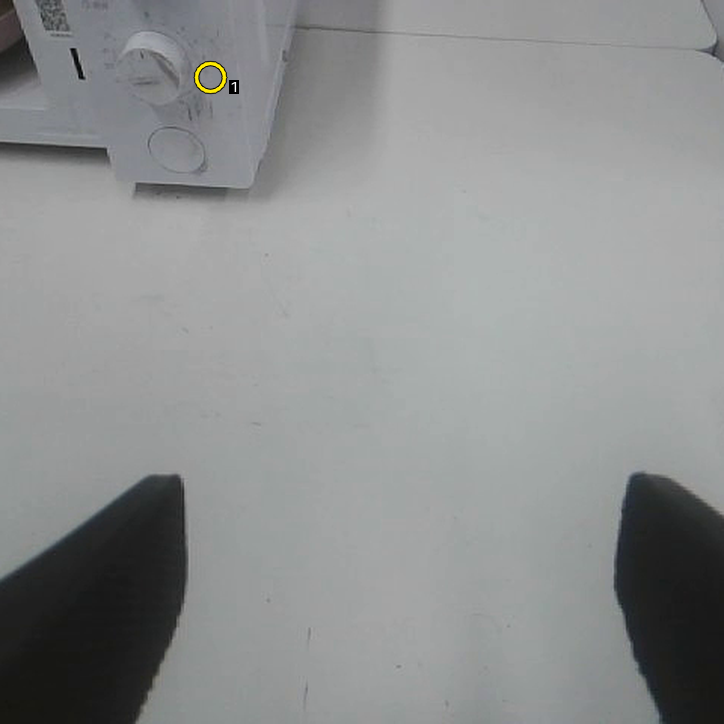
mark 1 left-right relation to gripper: left
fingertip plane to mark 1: 377 mm
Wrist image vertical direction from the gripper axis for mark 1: up
